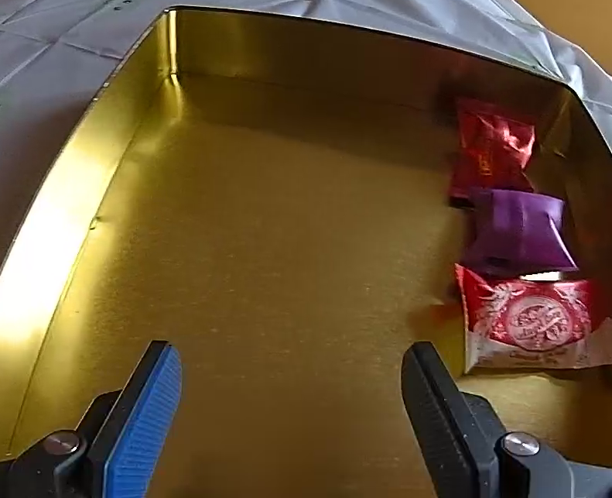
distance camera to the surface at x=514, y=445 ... 8cm
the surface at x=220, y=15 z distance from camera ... 26cm
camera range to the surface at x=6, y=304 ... 14cm
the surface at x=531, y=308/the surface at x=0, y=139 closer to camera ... the surface at x=531, y=308
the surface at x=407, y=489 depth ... 17cm
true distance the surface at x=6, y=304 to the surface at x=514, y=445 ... 16cm
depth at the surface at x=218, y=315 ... 20cm
